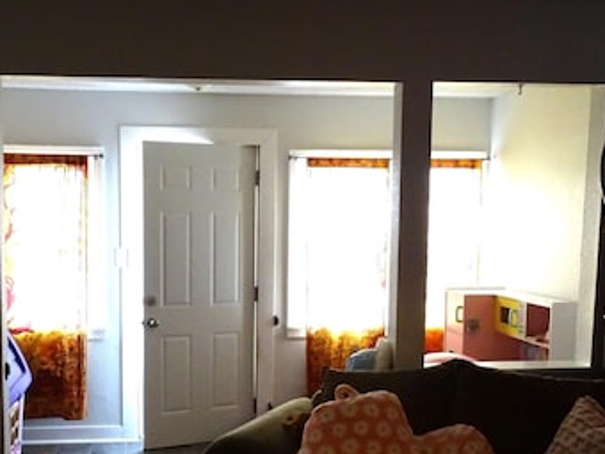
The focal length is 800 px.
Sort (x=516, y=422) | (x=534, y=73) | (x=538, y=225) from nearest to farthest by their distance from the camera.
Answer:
(x=516, y=422) → (x=534, y=73) → (x=538, y=225)

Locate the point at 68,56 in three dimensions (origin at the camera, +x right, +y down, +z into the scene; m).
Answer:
(-0.93, -0.68, 3.19)

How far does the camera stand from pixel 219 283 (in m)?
5.23

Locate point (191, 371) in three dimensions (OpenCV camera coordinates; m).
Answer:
(-0.72, 0.93, 5.10)

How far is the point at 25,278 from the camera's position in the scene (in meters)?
5.07

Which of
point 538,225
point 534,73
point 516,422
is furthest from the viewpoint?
point 538,225

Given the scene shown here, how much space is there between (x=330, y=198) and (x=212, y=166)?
0.86 meters

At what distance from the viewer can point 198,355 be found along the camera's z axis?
202 inches

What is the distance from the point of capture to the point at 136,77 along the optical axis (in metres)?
3.25

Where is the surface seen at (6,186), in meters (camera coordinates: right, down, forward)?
(-1.91, -0.27, 5.07)

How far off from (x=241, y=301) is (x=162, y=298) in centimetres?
56

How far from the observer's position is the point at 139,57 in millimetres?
3242

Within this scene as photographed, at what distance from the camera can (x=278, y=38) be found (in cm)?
335

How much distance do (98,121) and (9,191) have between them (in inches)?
28.8

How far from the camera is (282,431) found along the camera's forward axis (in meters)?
2.85

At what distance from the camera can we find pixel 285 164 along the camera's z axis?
5491 mm

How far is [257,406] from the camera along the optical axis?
540 centimetres

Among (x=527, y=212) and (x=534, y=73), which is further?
(x=527, y=212)

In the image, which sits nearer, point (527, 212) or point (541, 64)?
point (541, 64)

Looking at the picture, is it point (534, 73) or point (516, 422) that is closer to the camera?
point (516, 422)

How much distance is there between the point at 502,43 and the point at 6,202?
3201mm

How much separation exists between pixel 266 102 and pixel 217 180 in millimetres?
652

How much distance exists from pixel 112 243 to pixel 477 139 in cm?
258
